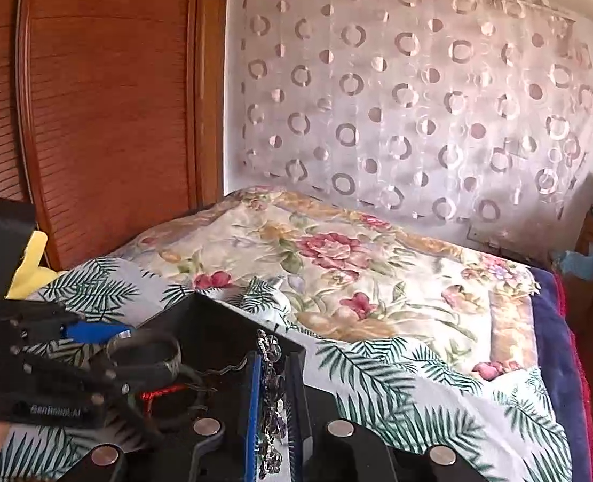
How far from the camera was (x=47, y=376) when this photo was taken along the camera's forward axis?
0.404 ft

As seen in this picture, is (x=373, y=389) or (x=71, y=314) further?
(x=373, y=389)

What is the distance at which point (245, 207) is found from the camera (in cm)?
130.5

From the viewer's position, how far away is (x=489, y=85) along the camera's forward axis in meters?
1.46

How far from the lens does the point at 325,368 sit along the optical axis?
0.30 meters

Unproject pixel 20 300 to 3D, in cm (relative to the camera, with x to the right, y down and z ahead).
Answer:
(-21.0, 3.8, 18.2)

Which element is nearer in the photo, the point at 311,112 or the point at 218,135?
the point at 311,112

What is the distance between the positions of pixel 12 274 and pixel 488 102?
2.02 m

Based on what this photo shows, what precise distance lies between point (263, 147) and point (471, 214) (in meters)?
1.42

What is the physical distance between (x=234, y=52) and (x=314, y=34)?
0.58m

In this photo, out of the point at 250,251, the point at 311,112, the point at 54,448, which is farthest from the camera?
the point at 311,112

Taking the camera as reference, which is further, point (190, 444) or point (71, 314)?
point (71, 314)

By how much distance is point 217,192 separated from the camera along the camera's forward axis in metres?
2.33

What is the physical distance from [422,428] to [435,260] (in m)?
0.98

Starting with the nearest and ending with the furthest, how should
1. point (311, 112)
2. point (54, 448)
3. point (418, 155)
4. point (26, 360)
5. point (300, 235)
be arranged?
1. point (26, 360)
2. point (54, 448)
3. point (300, 235)
4. point (418, 155)
5. point (311, 112)

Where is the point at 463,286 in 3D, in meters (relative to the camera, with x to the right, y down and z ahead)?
(0.553, 0.136, 0.982)

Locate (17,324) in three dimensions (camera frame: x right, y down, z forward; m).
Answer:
(-0.181, 0.048, 0.152)

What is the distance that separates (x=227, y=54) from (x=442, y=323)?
214.4cm

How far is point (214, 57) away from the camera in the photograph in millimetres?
1895

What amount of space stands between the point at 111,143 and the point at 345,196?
4.900 ft

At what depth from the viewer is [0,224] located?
9.9cm

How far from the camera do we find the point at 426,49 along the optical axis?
1540 millimetres

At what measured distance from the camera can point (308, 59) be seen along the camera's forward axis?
6.055 feet
